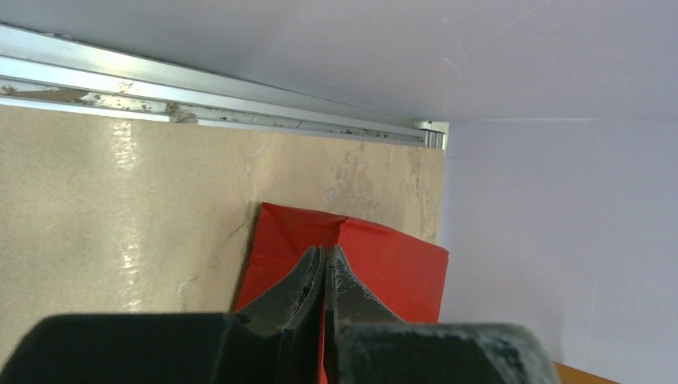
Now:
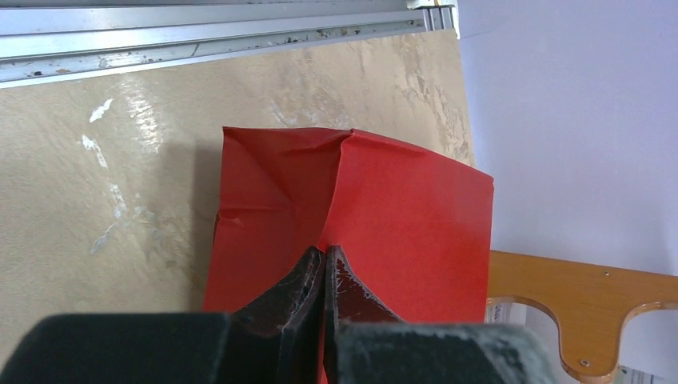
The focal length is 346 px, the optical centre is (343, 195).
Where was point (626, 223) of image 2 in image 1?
[538, 322]
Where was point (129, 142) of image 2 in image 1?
[265, 174]
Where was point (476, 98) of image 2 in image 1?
[447, 202]
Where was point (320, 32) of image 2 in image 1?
[365, 131]
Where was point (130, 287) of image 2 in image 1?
[236, 269]
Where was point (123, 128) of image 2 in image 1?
[265, 165]
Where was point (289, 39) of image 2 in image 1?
[348, 131]
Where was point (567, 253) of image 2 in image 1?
hidden
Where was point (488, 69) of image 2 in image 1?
[461, 184]
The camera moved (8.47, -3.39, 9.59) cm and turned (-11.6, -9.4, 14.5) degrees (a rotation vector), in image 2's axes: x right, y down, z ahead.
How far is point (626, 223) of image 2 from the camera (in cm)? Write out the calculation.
Same point in image 1: (538, 322)
Lens distortion: small
Corrected for the turn = (538, 322) rotated by (11.6, 9.4, -14.5) degrees = (631, 195)
Parallax in y = 195 - 223 = -28 px
Pixels from centre = 195 - 195 = 0 px
Depth = (focal length · move down - pixels from centre · move ahead) / parallax = (346 · (-3.39) - 0 · 9.59) / (-28) = (-1172.94 - 0) / (-28) = -1172.94 / (-28) = 41.9 cm
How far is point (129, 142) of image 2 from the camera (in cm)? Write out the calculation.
Same point in image 1: (265, 174)
Lens distortion: small
Corrected for the turn = (265, 174) rotated by (11.6, 9.4, -14.5) degrees = (310, 117)
Parallax in x = 310 - 129 = 181 px
Pixels from centre = 310 - 343 = -33 px
Depth = (focal length · move right - pixels from centre · move ahead) / parallax = (346 · 8.47 - (-33) · 9.59) / 181 = (2930.62 - (-316.47)) / 181 = 3247.09 / 181 = 17.9 cm
